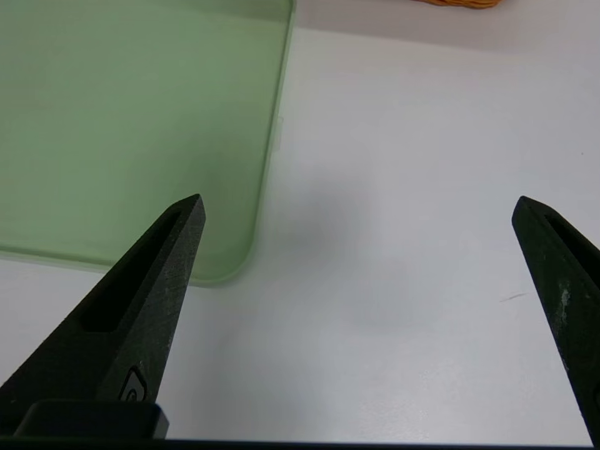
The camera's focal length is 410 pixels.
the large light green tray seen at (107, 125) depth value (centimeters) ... 33.2
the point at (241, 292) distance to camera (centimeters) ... 30.4
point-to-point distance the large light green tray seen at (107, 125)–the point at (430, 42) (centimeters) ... 27.7
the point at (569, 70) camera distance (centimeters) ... 33.2
